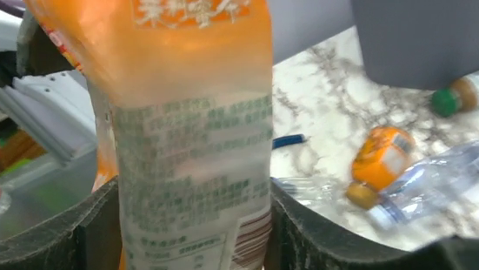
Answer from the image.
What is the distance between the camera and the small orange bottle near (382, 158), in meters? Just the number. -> 0.460
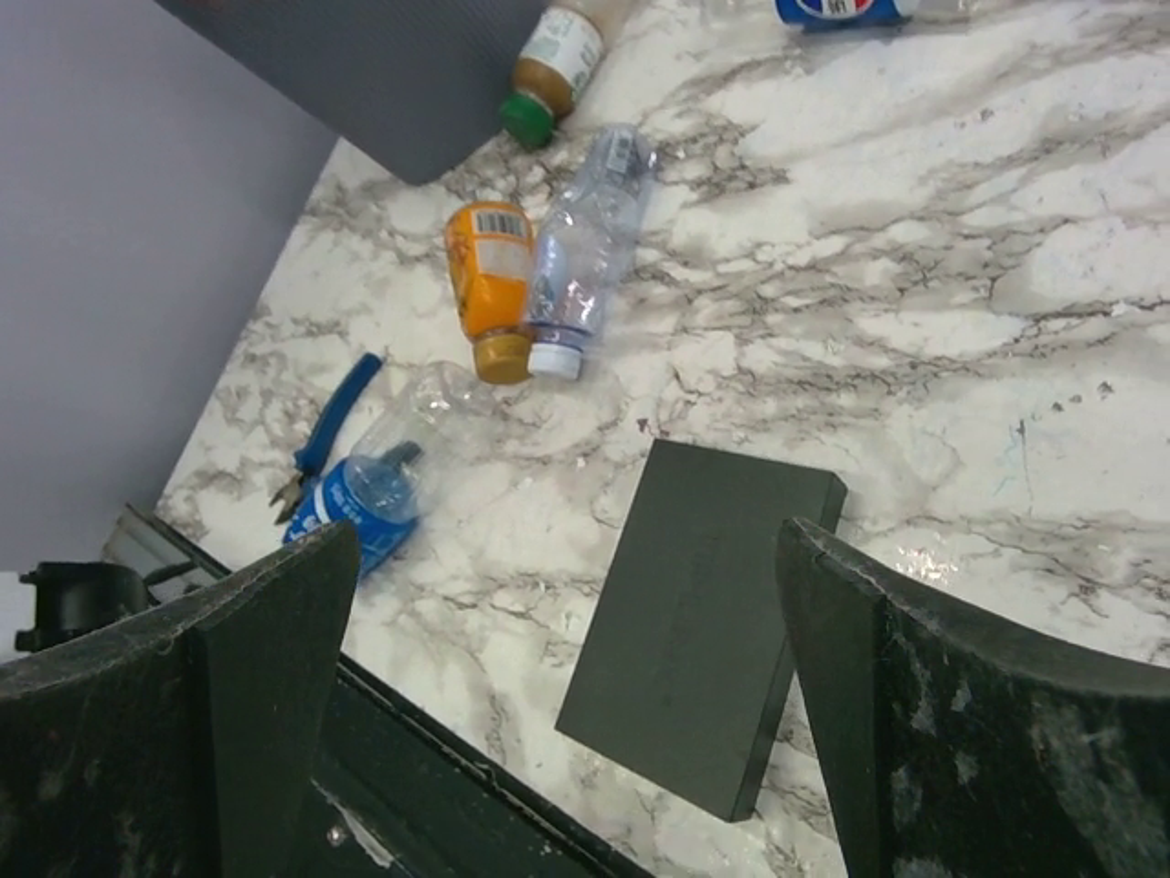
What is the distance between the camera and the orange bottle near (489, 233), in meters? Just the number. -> 0.470
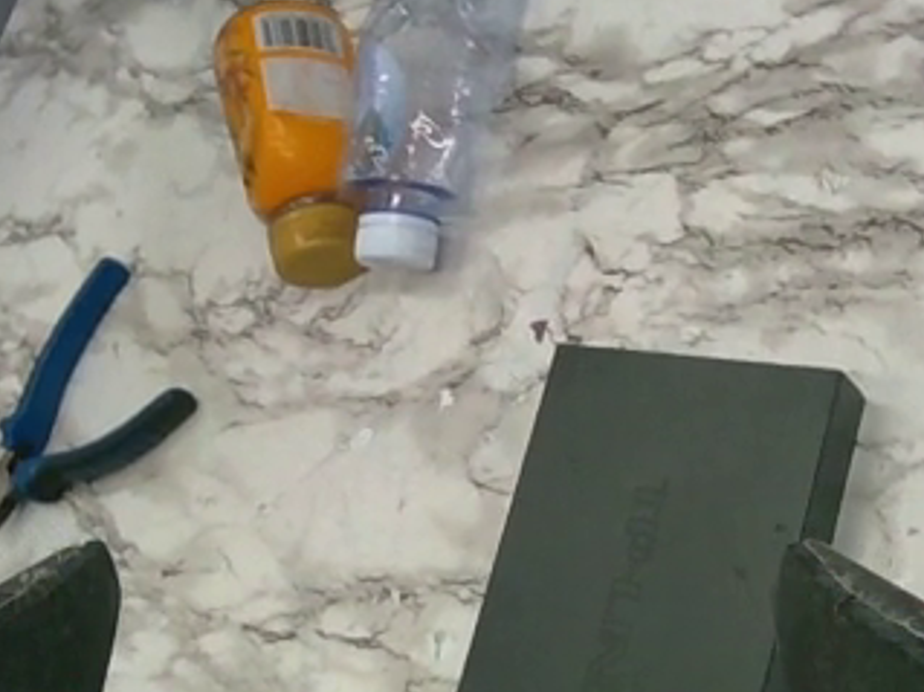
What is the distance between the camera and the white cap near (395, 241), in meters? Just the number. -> 0.439
